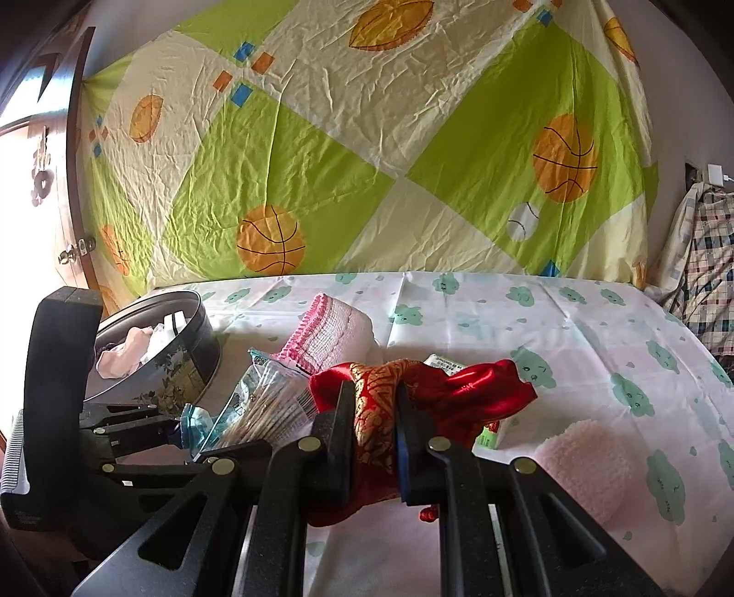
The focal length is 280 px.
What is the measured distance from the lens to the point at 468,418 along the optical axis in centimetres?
10.8

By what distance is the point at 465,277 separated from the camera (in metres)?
0.45

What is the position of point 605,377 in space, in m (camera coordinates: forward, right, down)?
(0.204, 0.235, 0.061)

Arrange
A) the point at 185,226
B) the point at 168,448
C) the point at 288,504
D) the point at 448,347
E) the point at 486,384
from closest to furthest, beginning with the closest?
1. the point at 288,504
2. the point at 486,384
3. the point at 168,448
4. the point at 448,347
5. the point at 185,226

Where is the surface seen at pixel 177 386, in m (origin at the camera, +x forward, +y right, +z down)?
(0.215, -0.181, 0.066)

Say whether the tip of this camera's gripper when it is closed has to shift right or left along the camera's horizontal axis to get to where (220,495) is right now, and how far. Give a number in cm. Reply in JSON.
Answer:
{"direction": "left", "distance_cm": 3.9}

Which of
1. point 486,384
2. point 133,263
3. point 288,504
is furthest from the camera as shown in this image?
point 133,263

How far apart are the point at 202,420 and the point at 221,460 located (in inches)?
4.27

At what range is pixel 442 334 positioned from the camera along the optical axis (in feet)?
1.02

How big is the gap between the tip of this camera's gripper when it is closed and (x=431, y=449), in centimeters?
5.8

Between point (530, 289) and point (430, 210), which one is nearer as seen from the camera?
point (530, 289)

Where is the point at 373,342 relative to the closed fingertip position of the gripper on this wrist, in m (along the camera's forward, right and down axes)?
(0.136, 0.002, -0.012)

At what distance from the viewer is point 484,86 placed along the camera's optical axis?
0.983ft

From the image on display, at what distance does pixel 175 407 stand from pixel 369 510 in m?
0.20

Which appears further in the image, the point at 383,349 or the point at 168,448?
the point at 383,349

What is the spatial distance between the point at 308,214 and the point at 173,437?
16.09 inches

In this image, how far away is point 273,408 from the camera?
0.17 m

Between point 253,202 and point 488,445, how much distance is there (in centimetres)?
50.4

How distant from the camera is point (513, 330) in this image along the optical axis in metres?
0.30

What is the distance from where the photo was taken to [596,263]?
1.313ft

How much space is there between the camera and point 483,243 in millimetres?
449

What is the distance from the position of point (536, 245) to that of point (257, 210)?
50.4cm

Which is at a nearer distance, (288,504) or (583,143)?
(288,504)

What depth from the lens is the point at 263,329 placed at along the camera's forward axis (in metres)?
0.37

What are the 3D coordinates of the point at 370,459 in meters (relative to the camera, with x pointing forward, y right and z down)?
(0.086, 0.000, 0.048)

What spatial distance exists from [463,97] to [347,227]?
298mm

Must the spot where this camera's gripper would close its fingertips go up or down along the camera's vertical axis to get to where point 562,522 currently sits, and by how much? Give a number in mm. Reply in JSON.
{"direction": "down", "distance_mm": 16}
